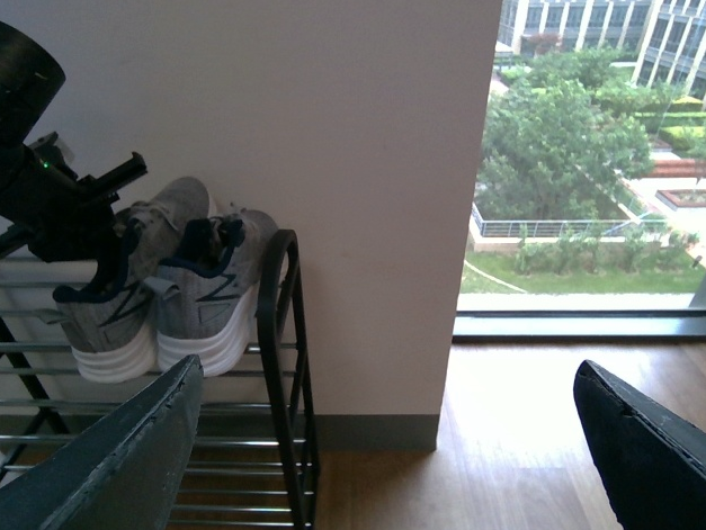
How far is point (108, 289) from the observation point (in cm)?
38.1

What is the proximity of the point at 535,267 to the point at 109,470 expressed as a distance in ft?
3.979

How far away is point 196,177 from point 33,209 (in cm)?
23.3

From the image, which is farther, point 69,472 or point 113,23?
point 113,23

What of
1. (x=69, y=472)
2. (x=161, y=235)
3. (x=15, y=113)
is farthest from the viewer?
(x=161, y=235)

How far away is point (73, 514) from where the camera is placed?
0.196ft

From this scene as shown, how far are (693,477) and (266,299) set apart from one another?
1.194 feet

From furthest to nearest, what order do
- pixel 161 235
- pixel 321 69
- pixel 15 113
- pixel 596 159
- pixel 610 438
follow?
pixel 596 159
pixel 321 69
pixel 161 235
pixel 15 113
pixel 610 438

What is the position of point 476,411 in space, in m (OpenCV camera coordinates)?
(0.285, 0.338, 1.027)

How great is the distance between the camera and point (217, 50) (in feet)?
1.623

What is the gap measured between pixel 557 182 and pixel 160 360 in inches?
36.02

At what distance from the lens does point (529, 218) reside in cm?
107.4

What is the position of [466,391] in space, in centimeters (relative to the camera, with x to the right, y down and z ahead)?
(27.5, 30.5, 107.9)

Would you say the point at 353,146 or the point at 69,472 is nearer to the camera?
the point at 69,472

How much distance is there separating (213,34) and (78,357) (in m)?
0.360

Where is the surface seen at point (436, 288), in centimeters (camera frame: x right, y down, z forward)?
(12.6, 3.6, 67.7)

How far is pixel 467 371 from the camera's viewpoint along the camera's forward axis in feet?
3.713

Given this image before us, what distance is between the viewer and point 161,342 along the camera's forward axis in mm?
437

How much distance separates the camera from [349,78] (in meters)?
0.511

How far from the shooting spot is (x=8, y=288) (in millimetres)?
629

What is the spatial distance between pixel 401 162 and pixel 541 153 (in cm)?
54.4

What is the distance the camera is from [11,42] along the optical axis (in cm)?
29.5

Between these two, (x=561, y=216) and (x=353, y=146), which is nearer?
(x=353, y=146)
